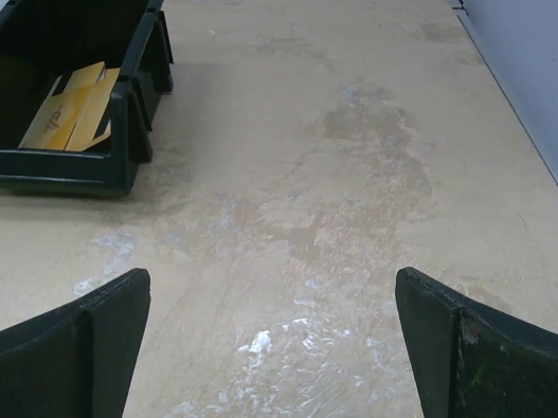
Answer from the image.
* **point (177, 73) distance from viewpoint (cm):** 41.4
* **dist point (177, 73) to point (396, 69) (cm):** 21.9
* **point (259, 313) to point (182, 85) dist (cm):** 24.5
